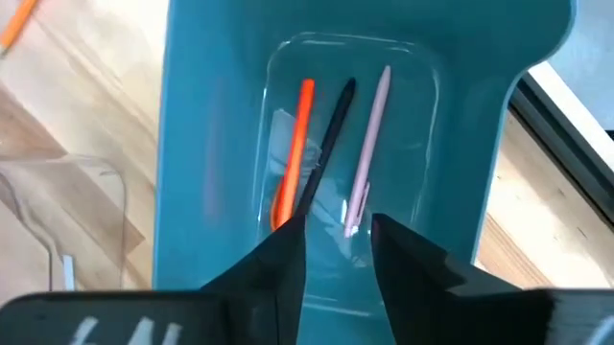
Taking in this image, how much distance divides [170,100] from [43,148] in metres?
0.23

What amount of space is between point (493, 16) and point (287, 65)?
15.3cm

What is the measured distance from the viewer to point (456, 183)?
23.4 cm

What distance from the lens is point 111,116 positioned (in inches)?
11.29

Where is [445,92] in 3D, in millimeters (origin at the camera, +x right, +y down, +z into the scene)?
(109, -66, 255)

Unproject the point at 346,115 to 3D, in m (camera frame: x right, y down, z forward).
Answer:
(0.029, -0.050, 0.267)

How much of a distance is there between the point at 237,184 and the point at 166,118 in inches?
3.90

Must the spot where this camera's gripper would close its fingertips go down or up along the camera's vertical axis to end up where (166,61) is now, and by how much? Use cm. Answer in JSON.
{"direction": "up", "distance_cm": 7.4}

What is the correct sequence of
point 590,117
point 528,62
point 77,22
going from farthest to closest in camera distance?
point 77,22, point 590,117, point 528,62

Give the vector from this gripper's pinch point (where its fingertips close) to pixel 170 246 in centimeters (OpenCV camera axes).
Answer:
(-9.0, 2.3, 6.4)

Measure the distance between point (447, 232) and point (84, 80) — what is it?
342 millimetres

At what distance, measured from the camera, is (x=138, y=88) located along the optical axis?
28.1 cm

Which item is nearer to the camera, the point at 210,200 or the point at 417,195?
the point at 210,200

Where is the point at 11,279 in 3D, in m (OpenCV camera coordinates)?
(-0.306, 0.108, 0.315)

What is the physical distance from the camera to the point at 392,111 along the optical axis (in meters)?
0.26

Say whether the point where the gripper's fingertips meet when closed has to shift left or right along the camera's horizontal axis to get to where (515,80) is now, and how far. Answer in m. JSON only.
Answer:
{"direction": "right", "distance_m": 0.110}

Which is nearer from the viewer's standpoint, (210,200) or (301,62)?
(210,200)

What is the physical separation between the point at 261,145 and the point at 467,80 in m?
0.17

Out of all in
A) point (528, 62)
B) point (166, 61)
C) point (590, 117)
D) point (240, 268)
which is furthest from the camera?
point (590, 117)

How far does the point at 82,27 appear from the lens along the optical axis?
279 millimetres

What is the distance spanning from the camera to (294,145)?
26.3cm

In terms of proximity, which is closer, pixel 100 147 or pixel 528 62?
pixel 528 62

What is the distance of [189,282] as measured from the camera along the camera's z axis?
19.6cm

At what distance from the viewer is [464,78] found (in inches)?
9.23

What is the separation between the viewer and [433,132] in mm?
262

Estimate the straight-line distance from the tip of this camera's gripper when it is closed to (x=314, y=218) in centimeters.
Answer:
17.4

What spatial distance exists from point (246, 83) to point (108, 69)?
0.14 meters
